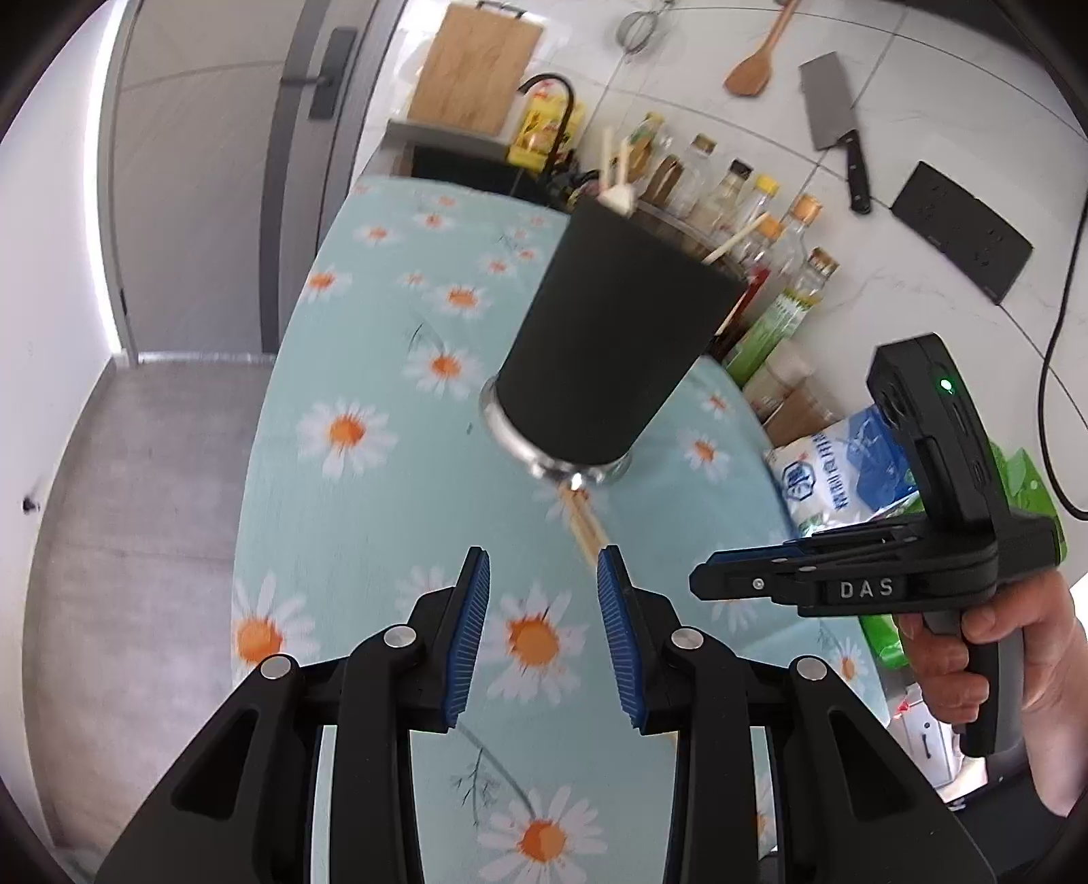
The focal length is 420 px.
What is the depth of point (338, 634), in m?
0.16
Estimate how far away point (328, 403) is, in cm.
24.2
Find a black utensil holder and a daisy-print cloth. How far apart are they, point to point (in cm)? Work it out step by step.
Black utensil holder: pixel (621, 314), depth ~ 19.6 cm
Daisy-print cloth: pixel (375, 477), depth ~ 22.4 cm
Gap in the image plane ~ 15.6 cm
Depth gap = 22.4 - 19.6 = 2.8 cm
Straight-line distance = sqrt(gap in the image plane**2 + depth gap**2) = sqrt(15.6**2 + 2.8**2) = 15.8 cm
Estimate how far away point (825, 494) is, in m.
0.34
